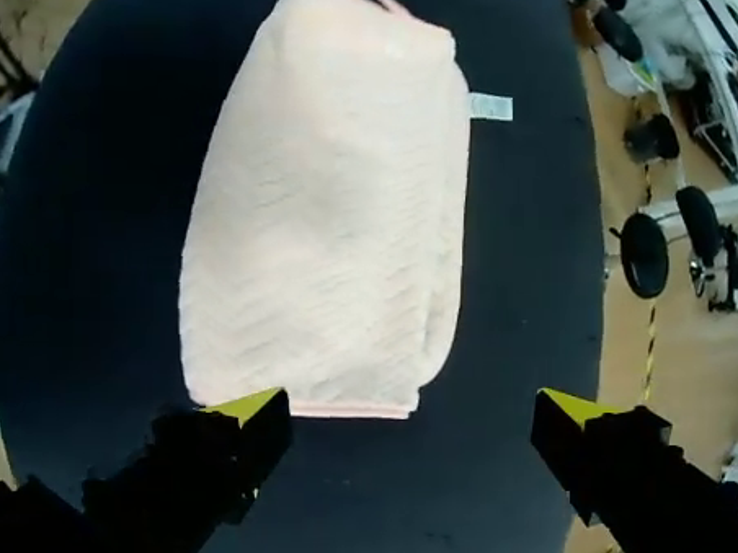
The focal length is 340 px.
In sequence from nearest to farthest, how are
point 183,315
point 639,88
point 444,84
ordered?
point 183,315 < point 444,84 < point 639,88

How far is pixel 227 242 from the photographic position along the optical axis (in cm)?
24.4

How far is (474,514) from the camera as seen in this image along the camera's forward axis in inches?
10.83

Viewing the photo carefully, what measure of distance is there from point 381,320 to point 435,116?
7.25 inches

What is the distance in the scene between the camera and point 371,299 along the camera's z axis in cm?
26.1

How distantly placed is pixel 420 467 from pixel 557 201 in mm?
305

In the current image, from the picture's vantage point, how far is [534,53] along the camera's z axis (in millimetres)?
336

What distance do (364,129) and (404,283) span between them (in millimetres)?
126

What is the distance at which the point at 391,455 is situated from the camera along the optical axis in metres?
0.27

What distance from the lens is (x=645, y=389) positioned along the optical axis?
49.78 inches

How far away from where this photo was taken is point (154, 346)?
0.771ft

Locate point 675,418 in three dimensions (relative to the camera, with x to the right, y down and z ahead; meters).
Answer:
(1.801, 0.874, 1.313)

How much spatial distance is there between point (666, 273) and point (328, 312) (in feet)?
4.05

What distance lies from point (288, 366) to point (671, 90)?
9.289ft

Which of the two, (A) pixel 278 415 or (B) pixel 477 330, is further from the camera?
(B) pixel 477 330

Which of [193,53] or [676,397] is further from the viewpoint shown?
[676,397]

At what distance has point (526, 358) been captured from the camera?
0.30 m

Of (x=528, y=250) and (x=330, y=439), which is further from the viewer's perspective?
(x=528, y=250)

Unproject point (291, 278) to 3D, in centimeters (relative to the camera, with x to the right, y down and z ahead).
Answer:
(-5.6, 0.1, 24.4)

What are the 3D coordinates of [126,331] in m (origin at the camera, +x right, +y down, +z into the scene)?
(-0.203, 0.044, 0.230)

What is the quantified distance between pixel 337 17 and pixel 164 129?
17.9cm

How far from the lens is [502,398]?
29.2cm

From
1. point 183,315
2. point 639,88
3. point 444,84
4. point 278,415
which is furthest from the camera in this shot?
point 639,88
